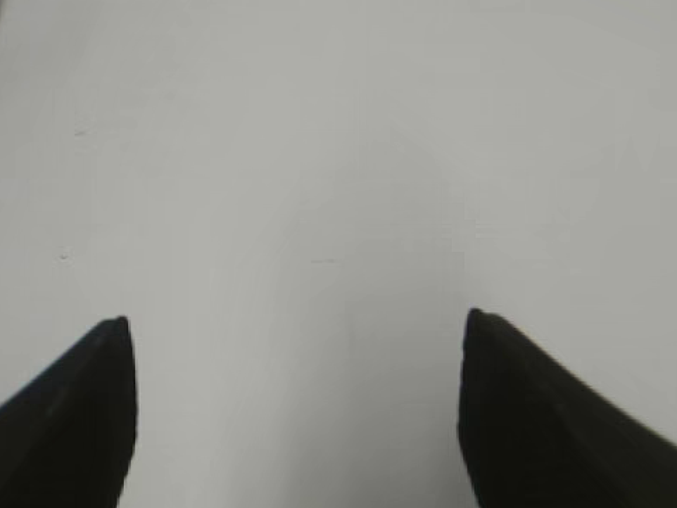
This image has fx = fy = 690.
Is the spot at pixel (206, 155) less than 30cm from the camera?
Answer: no
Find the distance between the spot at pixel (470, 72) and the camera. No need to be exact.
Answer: 47cm
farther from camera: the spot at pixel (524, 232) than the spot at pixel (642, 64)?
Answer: no
